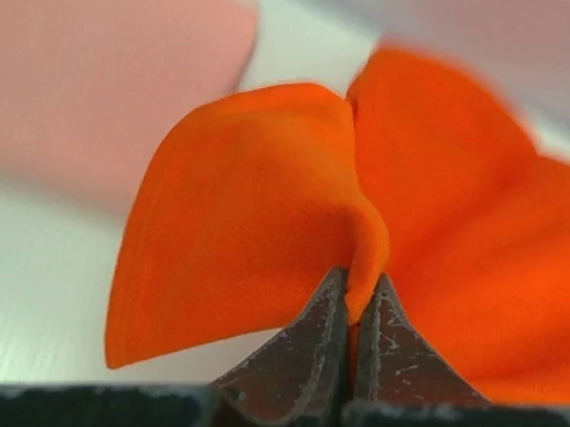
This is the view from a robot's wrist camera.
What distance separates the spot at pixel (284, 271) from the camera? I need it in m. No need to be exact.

0.17

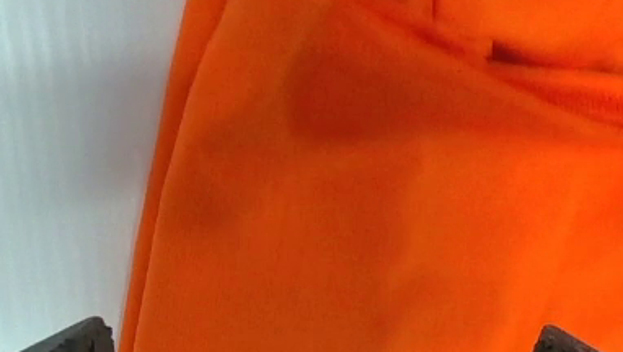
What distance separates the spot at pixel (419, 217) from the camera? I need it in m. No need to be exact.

0.25

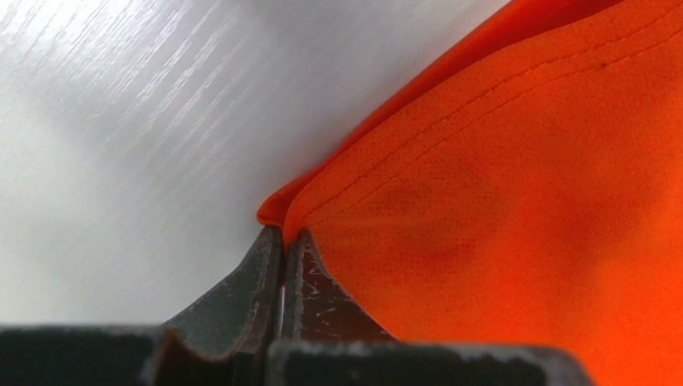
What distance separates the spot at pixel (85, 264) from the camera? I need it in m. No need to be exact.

0.15

